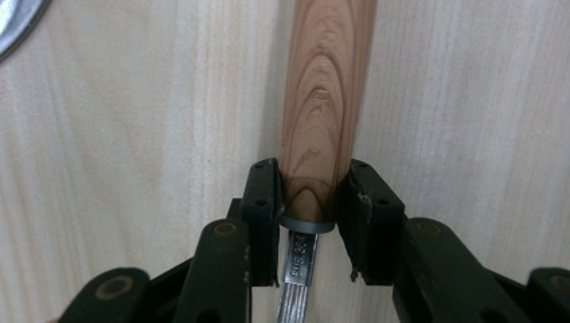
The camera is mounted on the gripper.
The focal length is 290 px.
1. Which is closer to where the photo was taken from, the surface at column 377, row 28 or the surface at column 254, row 234?
the surface at column 254, row 234
2. Is the surface at column 11, row 178 nearer the camera than the surface at column 428, row 255 is?
no
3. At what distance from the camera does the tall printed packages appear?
tall printed packages not found
4. Locate the wooden utensil handle and estimate the distance from the camera (cm).
column 327, row 101, 8.1 cm
